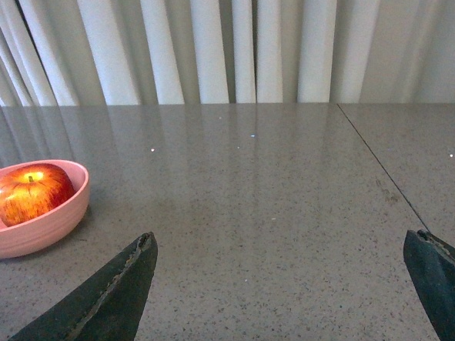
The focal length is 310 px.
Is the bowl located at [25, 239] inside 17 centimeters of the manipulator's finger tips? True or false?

False

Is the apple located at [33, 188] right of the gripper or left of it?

left

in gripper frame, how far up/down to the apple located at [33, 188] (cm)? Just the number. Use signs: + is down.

10.6

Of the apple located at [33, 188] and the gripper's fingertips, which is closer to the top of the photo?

The apple located at [33, 188]

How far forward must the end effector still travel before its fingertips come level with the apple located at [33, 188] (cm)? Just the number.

18.8

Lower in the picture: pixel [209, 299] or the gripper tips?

Pixel [209, 299]

